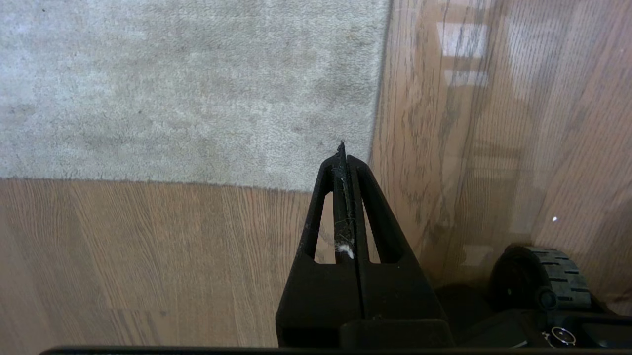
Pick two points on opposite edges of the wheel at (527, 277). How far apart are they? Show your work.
True size: about 13.3 cm
Edges: (491, 277), (584, 279)
Apparent size = sqrt((584 - 491)^2 + (279 - 277)^2) = 93 px
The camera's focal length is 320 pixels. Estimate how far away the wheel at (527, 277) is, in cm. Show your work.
Depth = focal length * true size / apparent size = 320 * 13.3 / 93 = 45.8 cm
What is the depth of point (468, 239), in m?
0.54
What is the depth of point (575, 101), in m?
0.44
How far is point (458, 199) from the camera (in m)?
0.51
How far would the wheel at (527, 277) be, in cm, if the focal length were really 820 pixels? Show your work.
Depth = focal length * true size / apparent size = 820 * 13.3 / 93 = 117.3 cm
